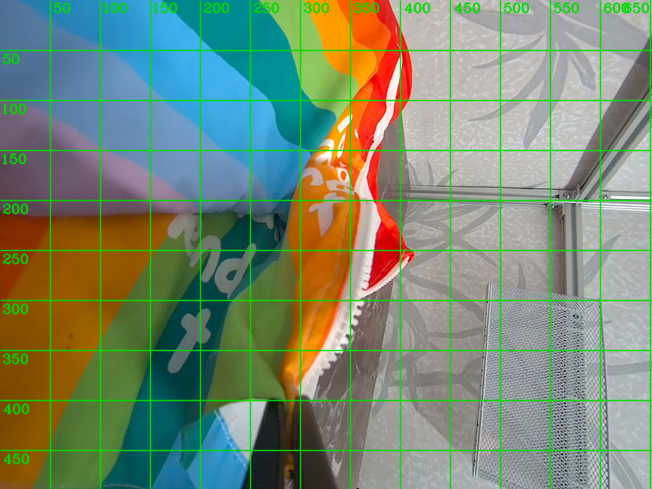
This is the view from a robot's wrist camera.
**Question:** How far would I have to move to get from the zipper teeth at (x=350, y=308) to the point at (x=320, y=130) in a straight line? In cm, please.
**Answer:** 13 cm

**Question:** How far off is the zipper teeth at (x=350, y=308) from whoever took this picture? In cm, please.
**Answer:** 11 cm

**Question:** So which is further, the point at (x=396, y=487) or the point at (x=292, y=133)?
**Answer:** the point at (x=396, y=487)

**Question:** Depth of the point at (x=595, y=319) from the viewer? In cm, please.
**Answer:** 67 cm

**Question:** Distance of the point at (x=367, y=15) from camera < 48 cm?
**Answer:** yes

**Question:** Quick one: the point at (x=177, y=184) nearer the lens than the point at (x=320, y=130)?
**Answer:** yes

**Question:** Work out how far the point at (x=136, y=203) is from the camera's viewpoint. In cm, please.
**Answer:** 11 cm

